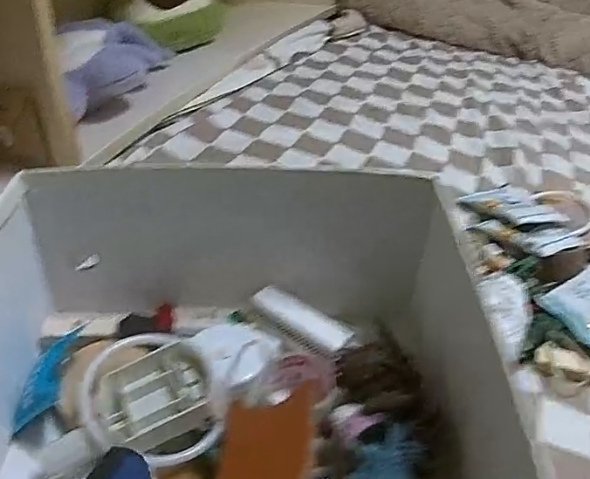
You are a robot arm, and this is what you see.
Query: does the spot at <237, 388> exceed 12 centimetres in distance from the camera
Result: Yes
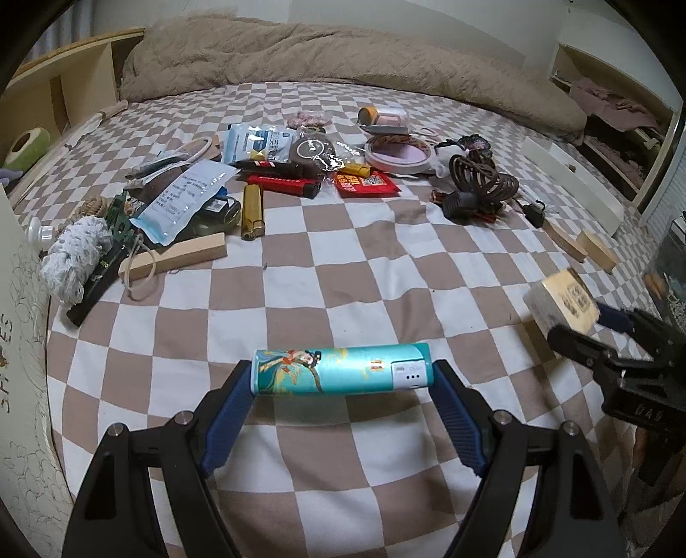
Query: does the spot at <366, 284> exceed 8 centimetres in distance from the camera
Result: Yes
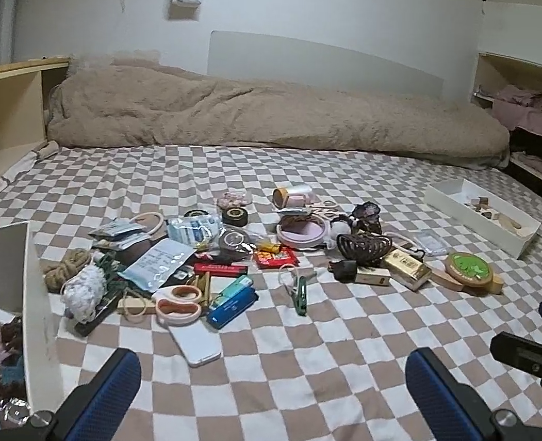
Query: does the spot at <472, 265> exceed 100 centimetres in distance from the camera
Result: No
